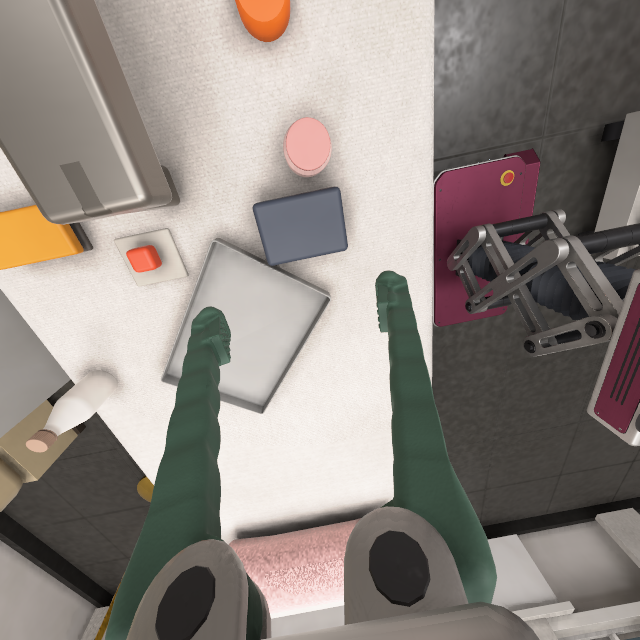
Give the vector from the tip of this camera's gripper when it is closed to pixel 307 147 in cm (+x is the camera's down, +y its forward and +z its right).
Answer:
(-22.1, 18.0, -0.4)

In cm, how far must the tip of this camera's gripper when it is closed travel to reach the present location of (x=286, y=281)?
35.9

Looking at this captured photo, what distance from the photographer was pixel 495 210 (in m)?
0.955

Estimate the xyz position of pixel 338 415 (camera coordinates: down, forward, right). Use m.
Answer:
(0.252, 0.696, 0.049)

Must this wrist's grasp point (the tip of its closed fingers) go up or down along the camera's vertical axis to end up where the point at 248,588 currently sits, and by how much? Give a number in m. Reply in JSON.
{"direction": "down", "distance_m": 0.058}

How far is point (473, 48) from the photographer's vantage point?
0.957 meters

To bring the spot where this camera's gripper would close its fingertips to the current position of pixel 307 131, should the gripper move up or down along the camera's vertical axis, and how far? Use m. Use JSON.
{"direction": "up", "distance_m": 0.237}

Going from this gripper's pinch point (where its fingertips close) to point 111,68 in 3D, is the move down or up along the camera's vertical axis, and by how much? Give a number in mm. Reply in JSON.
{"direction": "up", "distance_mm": 237}

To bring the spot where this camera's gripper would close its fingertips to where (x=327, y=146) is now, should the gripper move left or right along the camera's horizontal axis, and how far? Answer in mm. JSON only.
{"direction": "right", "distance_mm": 22}

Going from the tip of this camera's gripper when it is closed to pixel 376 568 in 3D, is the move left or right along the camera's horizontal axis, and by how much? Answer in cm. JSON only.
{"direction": "right", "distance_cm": 2.1}

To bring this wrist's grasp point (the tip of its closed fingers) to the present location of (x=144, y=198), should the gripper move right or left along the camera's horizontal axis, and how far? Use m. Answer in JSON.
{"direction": "left", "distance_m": 0.174}

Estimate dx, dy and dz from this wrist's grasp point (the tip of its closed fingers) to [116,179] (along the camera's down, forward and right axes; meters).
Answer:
(-0.133, 0.096, -0.195)

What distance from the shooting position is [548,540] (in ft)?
7.711

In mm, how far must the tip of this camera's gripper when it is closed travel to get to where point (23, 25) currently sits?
331

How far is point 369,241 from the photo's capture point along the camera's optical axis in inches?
19.78

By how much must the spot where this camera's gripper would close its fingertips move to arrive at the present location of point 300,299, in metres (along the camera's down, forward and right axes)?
(-0.033, 0.368, -0.028)

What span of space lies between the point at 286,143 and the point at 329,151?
0.191 ft

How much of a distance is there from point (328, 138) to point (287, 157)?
0.065 m

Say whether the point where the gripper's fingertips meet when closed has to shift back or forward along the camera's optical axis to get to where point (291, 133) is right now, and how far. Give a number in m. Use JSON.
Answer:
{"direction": "forward", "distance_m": 0.172}

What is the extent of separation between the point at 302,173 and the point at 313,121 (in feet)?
0.215
